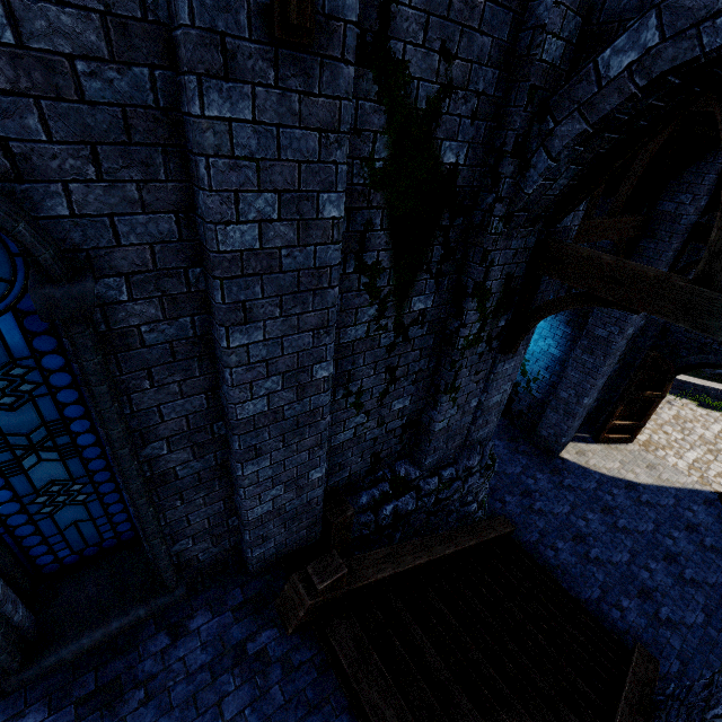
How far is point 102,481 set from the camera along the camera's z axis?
11.6 feet

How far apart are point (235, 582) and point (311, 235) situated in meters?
4.32

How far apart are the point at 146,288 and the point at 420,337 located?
122 inches

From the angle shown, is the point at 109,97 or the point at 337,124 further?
the point at 337,124

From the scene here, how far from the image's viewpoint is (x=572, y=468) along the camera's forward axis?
35.7 feet

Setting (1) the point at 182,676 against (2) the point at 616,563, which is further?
(2) the point at 616,563

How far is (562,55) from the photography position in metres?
3.25

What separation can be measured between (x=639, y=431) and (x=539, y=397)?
3682 mm

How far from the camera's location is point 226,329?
2705 mm

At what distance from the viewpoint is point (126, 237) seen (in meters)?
2.30

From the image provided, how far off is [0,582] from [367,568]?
364 cm

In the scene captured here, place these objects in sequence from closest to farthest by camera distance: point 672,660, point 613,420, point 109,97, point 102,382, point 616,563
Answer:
point 109,97 < point 102,382 < point 672,660 < point 616,563 < point 613,420

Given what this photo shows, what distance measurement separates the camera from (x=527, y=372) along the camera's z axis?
11.4 meters

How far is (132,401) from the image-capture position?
2854 millimetres

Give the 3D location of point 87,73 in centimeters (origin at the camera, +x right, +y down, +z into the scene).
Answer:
(-141, -147, 185)

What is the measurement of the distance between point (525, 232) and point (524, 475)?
8.32 meters

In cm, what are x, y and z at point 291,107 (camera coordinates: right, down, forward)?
(-42, -155, 221)

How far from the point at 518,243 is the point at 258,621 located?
540cm

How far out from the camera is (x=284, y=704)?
3.63m

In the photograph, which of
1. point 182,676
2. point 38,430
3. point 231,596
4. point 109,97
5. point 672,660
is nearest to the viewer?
point 109,97

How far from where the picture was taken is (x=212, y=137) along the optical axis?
80.9 inches

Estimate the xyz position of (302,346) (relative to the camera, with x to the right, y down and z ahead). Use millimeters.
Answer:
(-516, -125, 3203)

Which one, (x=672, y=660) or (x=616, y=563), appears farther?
(x=616, y=563)
